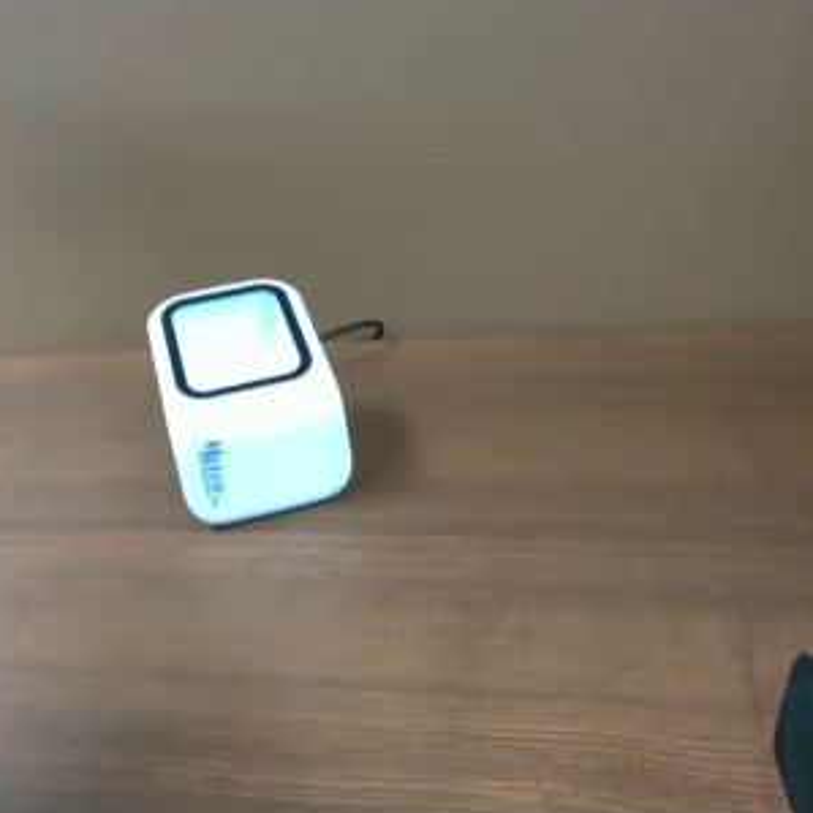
Q: Does the white scanner measure wider than 170 millimetres across?
A: No
Q: Where along the depth axis is the white scanner, counting from the camera?
A: Relative to the camera, the white scanner sits at a depth of 462 millimetres.
